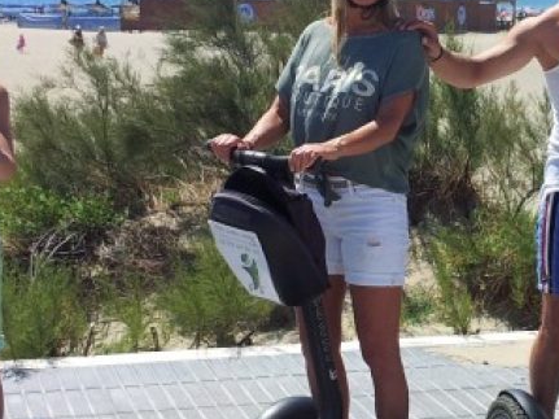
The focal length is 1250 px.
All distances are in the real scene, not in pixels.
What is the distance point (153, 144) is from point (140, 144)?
0.40 feet

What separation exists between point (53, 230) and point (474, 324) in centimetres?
293

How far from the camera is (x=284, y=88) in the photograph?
4.01 meters

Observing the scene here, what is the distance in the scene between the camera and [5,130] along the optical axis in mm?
3681

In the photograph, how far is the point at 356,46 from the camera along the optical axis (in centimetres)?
370

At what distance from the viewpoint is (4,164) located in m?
3.52

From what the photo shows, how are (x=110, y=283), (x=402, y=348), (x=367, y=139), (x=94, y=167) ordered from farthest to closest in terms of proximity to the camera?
1. (x=94, y=167)
2. (x=110, y=283)
3. (x=402, y=348)
4. (x=367, y=139)

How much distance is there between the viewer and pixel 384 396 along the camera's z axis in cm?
381

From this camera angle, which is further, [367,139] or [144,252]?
[144,252]

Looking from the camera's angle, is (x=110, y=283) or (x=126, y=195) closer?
(x=110, y=283)

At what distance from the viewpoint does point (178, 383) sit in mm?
5707

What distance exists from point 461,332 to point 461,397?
1.45 meters

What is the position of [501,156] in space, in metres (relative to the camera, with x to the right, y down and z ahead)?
(1.65, -0.39, 9.36)

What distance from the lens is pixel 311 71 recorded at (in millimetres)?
3803

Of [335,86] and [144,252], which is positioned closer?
[335,86]

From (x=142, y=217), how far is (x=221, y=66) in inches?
60.4

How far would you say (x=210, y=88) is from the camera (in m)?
10.0

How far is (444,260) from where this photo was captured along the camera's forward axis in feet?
25.7

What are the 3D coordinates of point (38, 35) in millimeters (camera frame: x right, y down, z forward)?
(-10061, -7249, 52000)

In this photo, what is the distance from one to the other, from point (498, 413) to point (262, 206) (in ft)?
4.27

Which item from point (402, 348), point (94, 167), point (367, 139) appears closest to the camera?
point (367, 139)

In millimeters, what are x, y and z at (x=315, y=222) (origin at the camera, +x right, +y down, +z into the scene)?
(102, 37, 3518)

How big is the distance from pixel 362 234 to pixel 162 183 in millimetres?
6290
